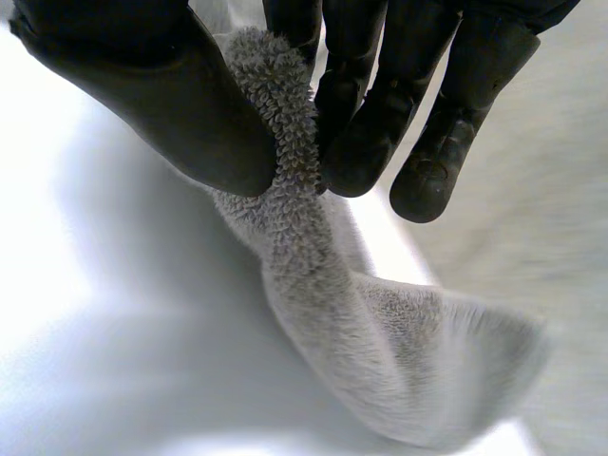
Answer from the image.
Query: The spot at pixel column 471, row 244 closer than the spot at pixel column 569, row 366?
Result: No
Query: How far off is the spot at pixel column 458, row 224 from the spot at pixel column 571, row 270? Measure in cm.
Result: About 16.9 centimetres
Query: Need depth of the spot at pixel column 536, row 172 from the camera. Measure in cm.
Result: About 56.6 centimetres
